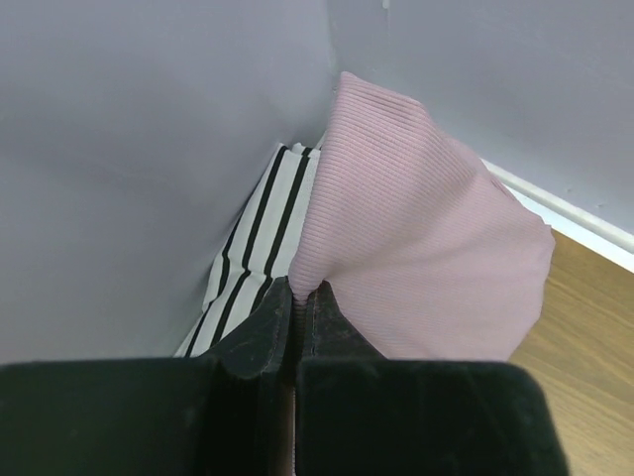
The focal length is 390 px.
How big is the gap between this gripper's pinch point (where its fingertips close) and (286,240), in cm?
12.6

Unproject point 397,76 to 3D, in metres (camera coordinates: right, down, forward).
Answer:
(0.052, -0.112, 0.259)

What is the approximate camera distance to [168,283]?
0.250m

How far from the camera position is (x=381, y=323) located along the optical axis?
0.170 m

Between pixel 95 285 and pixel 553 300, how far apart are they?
11.07 inches

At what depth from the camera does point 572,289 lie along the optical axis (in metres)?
0.264

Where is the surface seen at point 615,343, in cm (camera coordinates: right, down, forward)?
(19.6, 6.6, 25.4)

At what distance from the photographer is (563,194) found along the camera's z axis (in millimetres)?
270

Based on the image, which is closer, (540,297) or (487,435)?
(487,435)

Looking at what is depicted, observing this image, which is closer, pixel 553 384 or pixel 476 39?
pixel 476 39

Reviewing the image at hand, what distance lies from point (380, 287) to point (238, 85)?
125 mm

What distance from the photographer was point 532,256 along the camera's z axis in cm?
23.3

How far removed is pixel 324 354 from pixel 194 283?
0.737 feet

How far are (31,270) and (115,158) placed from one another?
0.055m

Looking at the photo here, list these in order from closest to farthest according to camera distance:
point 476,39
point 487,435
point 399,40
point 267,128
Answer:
point 487,435 < point 476,39 < point 399,40 < point 267,128

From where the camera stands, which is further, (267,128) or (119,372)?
(267,128)

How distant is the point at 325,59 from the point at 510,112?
0.126 meters

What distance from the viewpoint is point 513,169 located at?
0.278m

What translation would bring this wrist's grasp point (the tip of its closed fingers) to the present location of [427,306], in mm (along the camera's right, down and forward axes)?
(58, 15, 39)

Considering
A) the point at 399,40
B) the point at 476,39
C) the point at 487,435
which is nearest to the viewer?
the point at 487,435

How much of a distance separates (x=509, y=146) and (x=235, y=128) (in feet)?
0.586

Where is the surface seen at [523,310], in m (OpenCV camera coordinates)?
(0.132, 0.043, 0.248)

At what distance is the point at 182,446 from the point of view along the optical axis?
0.099 feet

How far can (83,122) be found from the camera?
5.32 inches

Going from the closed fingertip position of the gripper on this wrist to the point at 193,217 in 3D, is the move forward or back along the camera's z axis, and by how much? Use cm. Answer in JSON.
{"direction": "forward", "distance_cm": 8.3}

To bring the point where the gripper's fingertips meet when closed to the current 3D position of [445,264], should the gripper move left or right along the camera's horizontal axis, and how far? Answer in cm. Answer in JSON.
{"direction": "right", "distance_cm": 6.6}

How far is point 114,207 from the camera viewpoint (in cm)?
17.1
